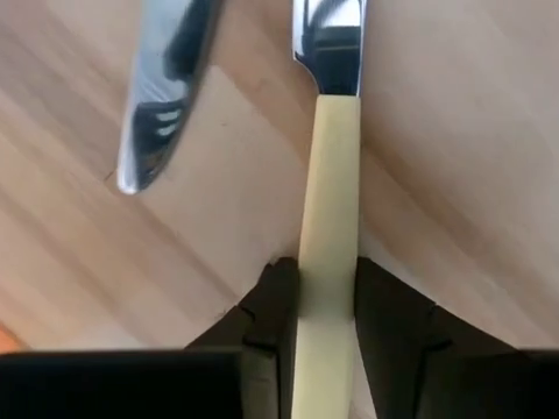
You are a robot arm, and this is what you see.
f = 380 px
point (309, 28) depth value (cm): 8.6
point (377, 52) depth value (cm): 8.7
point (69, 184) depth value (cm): 10.5
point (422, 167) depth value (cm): 9.5
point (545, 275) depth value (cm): 10.2
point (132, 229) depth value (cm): 10.9
